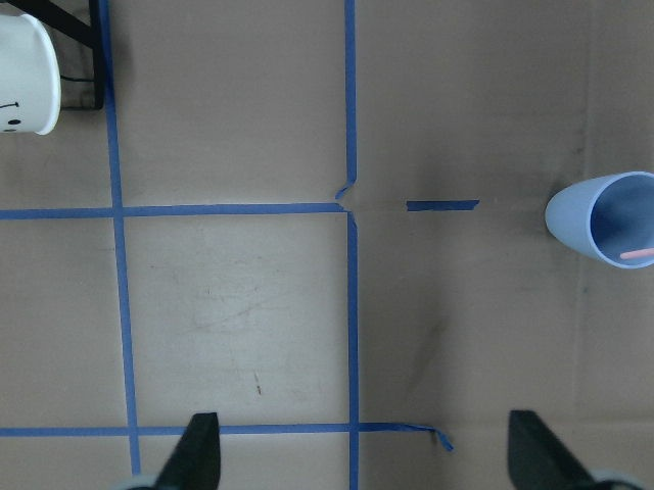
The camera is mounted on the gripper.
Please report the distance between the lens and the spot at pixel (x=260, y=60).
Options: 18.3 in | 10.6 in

18.3 in

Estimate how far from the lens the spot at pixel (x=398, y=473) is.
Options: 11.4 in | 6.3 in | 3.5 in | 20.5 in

20.5 in

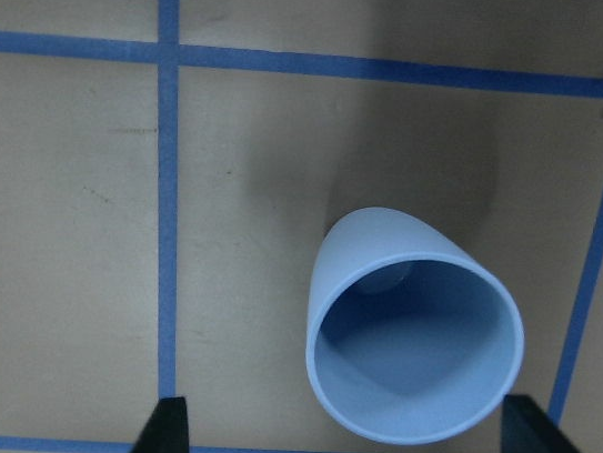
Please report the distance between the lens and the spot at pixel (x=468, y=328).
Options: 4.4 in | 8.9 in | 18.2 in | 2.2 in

8.9 in

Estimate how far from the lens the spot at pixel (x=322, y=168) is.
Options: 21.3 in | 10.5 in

10.5 in

